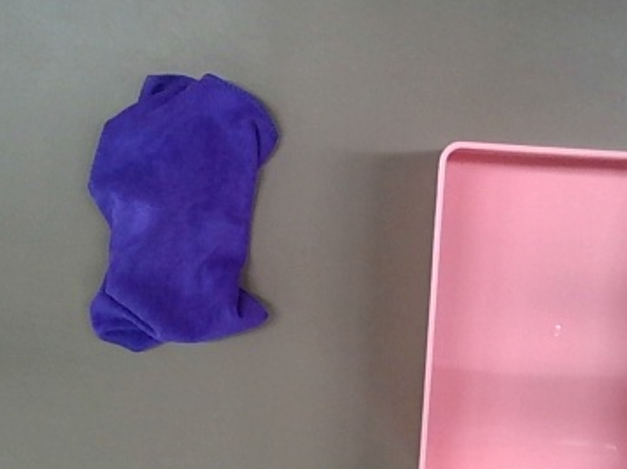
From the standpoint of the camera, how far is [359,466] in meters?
0.61

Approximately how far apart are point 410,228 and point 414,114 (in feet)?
0.31

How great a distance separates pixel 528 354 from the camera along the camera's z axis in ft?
1.90

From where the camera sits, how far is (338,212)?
1.889 feet

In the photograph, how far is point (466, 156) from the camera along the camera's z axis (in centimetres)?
55.5

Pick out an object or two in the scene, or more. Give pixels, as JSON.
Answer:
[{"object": "pink bin", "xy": [429, 377]}]

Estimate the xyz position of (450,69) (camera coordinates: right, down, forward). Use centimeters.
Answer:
(11.2, -13.3, 54.7)

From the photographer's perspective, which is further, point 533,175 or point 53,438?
point 53,438

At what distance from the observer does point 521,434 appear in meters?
0.59

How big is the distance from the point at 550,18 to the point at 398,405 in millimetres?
351

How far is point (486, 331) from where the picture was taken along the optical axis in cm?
57.8

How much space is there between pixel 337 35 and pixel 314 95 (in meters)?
0.05

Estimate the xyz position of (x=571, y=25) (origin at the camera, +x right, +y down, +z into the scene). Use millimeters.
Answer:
(206, -167, 531)

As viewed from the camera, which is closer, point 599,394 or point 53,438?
point 599,394

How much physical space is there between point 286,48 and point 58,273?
276mm

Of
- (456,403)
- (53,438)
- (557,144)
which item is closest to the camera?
(557,144)

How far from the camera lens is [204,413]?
619 mm

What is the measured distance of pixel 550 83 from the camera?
540mm
